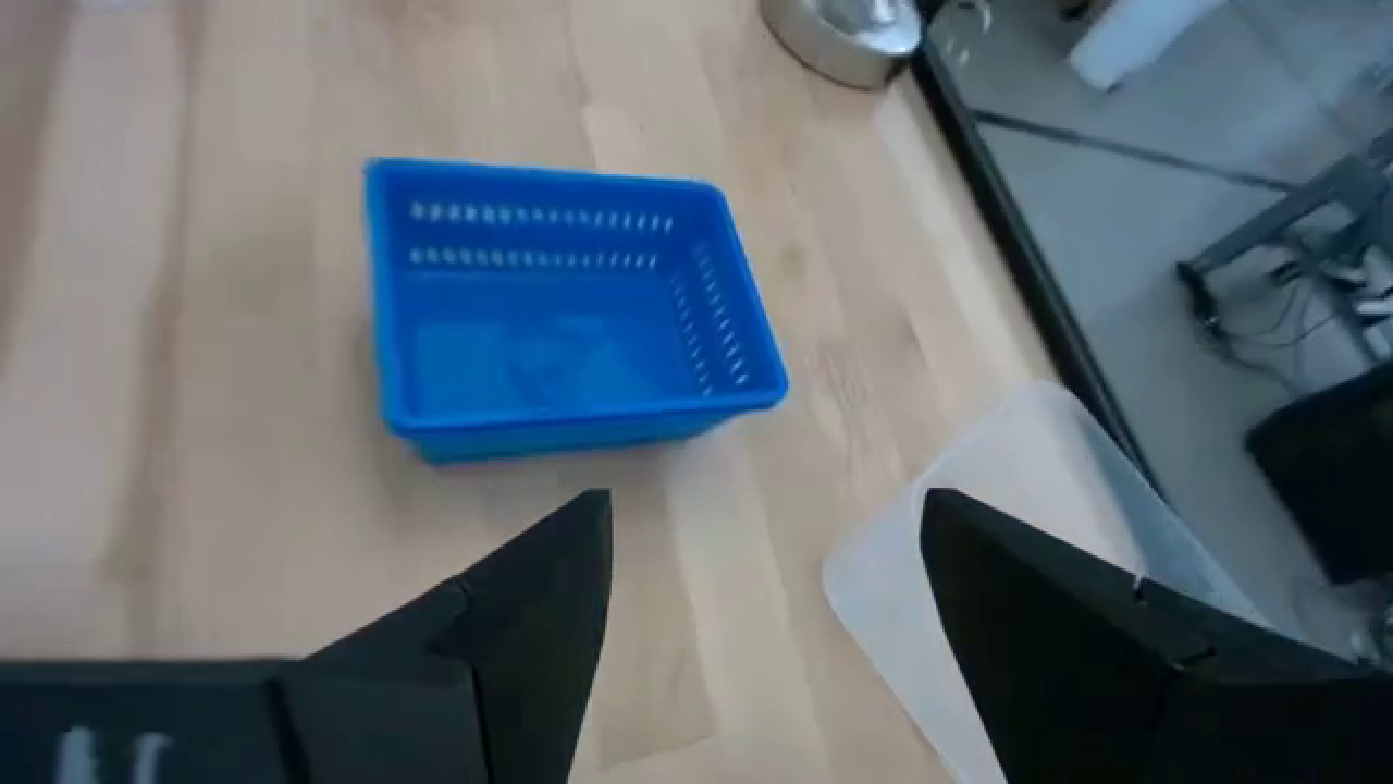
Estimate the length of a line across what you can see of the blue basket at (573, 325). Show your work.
Physical size: about 14.6 cm
Opposite edges: (375, 314), (752, 279)
Apparent size = sqrt((752 - 375)^2 + (314 - 279)^2) = 379 px
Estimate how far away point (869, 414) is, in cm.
37.4
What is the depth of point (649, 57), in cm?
44.6
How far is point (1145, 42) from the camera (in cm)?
252.5
